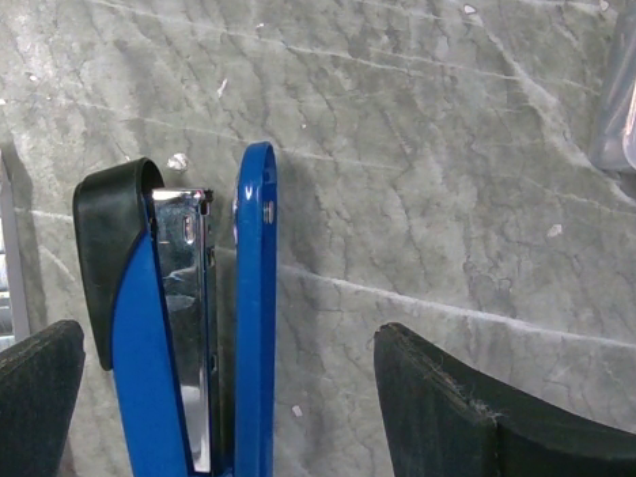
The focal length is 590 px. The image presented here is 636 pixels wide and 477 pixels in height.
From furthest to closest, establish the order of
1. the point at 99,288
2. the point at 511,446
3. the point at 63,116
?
the point at 63,116 > the point at 99,288 > the point at 511,446

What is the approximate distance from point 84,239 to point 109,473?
0.093 meters

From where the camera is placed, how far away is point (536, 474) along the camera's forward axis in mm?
68

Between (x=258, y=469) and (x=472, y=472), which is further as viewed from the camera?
(x=258, y=469)

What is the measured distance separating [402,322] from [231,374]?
62 millimetres

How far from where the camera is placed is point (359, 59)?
205 millimetres

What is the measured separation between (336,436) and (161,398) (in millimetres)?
67

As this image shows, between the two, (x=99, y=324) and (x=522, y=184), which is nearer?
(x=99, y=324)

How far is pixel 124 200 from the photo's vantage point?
176 millimetres

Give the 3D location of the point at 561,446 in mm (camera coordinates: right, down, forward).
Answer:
(28, 24, 71)

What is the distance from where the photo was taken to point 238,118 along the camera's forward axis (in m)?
0.204

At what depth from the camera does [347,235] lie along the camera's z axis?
20.7 cm

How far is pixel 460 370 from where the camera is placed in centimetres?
10.9

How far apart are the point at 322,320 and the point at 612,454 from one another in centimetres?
14.6

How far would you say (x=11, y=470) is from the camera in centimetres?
9.8

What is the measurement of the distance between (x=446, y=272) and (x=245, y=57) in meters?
0.101

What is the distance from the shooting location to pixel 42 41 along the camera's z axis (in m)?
0.201

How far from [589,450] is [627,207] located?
16.2 centimetres

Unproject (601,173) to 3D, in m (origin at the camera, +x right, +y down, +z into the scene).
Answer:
(0.094, -0.021, 0.209)

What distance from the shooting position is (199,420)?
0.603 feet

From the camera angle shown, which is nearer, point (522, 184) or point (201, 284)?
point (201, 284)

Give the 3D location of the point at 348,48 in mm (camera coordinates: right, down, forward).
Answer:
(10, -64, 204)

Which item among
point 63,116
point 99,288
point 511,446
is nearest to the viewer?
point 511,446
